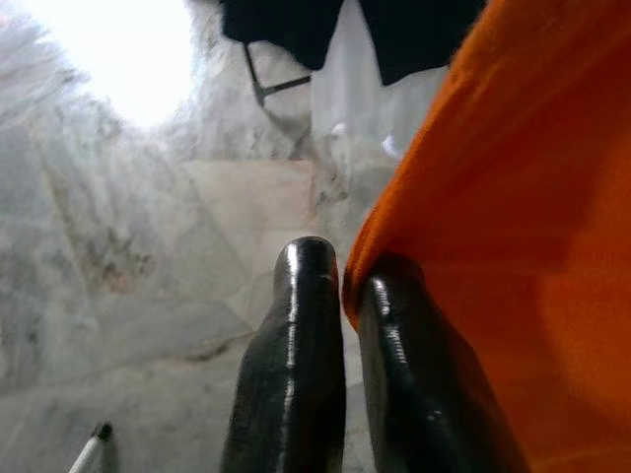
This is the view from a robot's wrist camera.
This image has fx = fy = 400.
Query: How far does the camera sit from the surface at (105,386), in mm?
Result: Around 721 mm.
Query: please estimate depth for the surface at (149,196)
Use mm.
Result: The camera is 940 mm from the surface at (149,196).
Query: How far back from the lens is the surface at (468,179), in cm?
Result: Roughly 8.2 cm from the viewpoint.
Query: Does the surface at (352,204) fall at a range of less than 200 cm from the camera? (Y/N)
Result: Y
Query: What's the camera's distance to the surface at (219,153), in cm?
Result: Looks like 100.5 cm.
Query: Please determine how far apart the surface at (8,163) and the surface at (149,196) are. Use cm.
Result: I'd say 41.8 cm.
